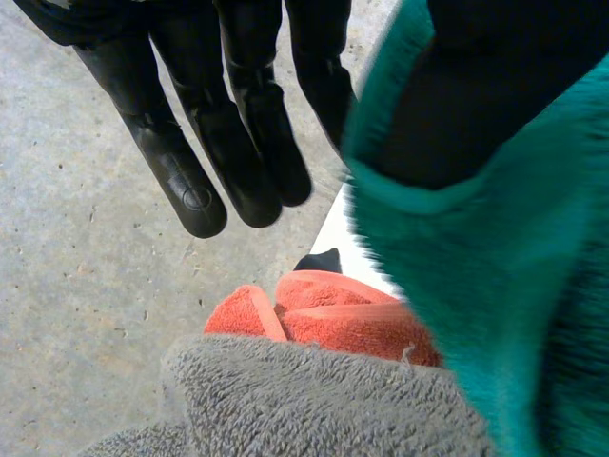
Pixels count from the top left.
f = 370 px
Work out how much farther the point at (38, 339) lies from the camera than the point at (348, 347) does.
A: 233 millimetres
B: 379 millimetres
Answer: A
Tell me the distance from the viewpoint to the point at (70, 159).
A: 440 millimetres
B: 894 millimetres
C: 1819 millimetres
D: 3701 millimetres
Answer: A
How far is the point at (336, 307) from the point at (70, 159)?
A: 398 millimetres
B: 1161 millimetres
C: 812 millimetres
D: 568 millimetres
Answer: A
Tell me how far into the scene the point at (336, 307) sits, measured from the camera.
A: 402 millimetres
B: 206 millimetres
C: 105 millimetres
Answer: B
